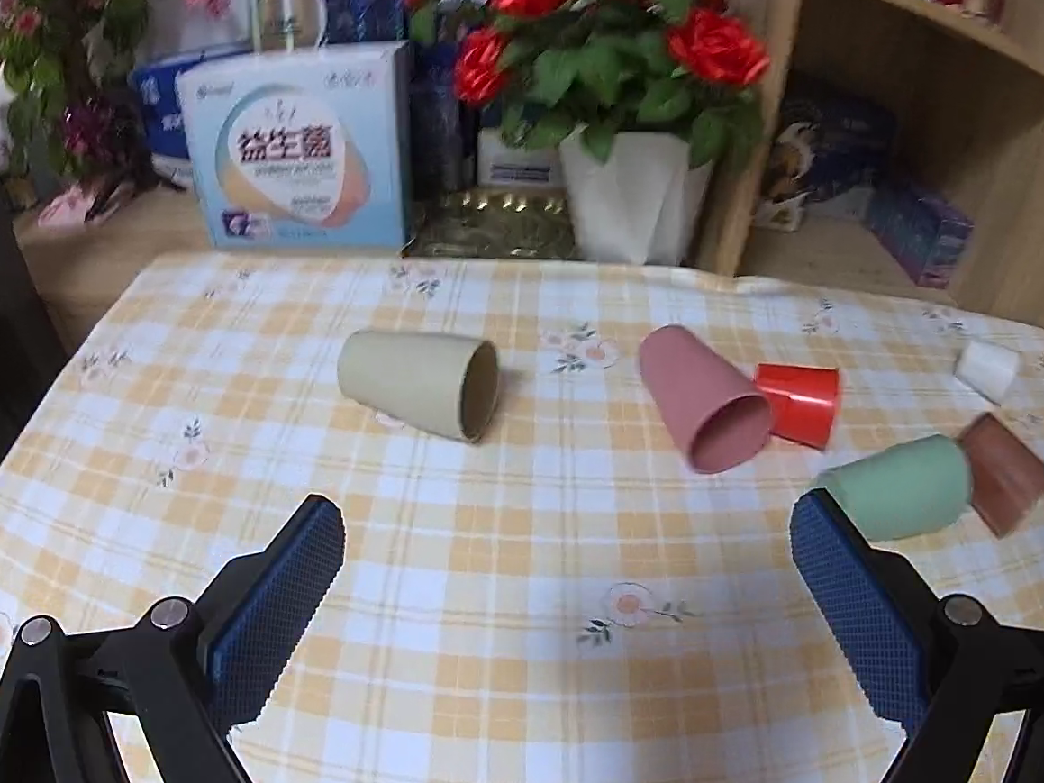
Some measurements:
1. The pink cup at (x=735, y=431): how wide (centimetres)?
Looks like 6.3 centimetres.
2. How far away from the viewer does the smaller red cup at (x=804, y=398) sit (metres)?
The camera is 0.379 metres from the smaller red cup at (x=804, y=398).
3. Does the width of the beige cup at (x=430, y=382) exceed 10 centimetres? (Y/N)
N
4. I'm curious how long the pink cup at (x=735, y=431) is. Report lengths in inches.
It's 4.6 inches long.
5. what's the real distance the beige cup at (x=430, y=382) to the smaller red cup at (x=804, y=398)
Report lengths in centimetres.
~26.5 centimetres
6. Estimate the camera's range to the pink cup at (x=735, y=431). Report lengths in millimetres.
I'd estimate 398 millimetres.
